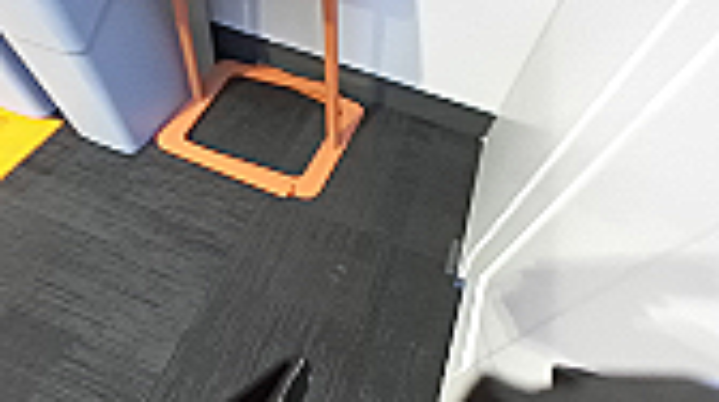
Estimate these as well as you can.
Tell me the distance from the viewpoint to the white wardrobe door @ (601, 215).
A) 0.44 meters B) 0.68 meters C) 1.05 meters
A
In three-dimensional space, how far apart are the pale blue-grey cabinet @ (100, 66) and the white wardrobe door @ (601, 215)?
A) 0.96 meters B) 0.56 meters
A
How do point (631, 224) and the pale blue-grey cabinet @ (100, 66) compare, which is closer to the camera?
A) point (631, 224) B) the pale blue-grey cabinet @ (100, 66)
A
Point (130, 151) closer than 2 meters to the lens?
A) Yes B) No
A
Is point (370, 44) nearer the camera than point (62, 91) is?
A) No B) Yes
A
